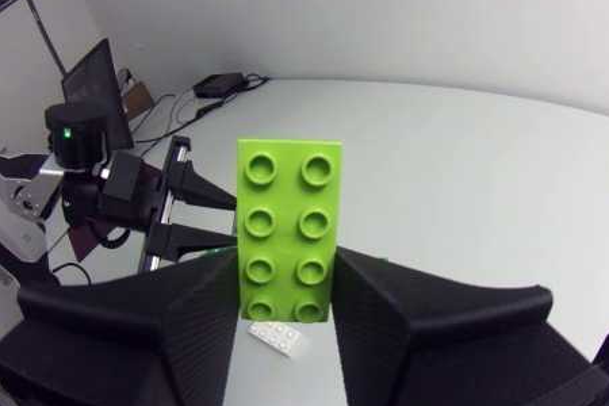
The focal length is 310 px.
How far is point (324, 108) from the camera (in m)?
0.78
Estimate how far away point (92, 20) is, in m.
2.00
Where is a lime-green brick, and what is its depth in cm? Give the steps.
Position in the image: (288, 173)
Edge pixels: (238, 228), (335, 233)
Apparent size = √((335 − 238)² + (233 − 228)²) = 97 px
Physical size ≈ 3.1 cm
Distance = focal length × physical size ÷ apparent size = 310 × 3.1 ÷ 97 = 9.9 cm
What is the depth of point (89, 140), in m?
0.23
